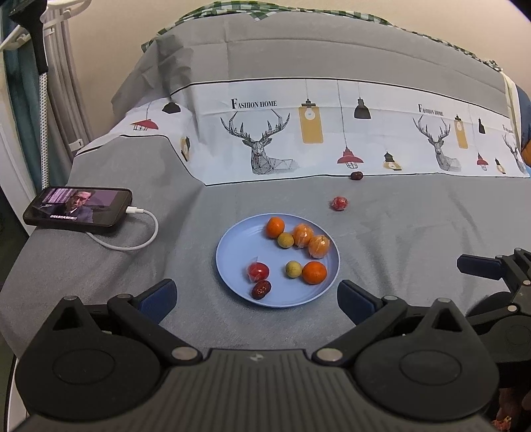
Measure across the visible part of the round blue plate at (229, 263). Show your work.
Actual size: about 19.6 cm
Opposite edges: (216, 260), (339, 260)
Apparent size = 339 - 216 = 123 px
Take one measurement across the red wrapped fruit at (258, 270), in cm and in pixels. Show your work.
Actual size: about 3.3 cm
Opposite edges: (247, 274), (268, 268)
Apparent size = sqrt((268 - 247)^2 + (274 - 268)^2) = 22 px
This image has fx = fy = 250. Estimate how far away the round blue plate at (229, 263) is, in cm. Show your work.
Distance from the camera = focal length * actual size / apparent size = 250 * 19.6 / 123 = 39.8 cm
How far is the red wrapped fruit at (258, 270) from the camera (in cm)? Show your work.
Distance from the camera = focal length * actual size / apparent size = 250 * 3.3 / 22 = 37.5 cm
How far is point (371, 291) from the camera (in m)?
0.347
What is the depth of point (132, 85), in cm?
61.8
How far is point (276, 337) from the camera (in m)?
0.303
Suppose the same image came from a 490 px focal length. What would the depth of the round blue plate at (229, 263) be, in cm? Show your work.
Distance from the camera = focal length * actual size / apparent size = 490 * 19.6 / 123 = 78.1 cm
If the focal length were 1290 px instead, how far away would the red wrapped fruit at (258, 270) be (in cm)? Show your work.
Distance from the camera = focal length * actual size / apparent size = 1290 * 3.3 / 22 = 193.5 cm
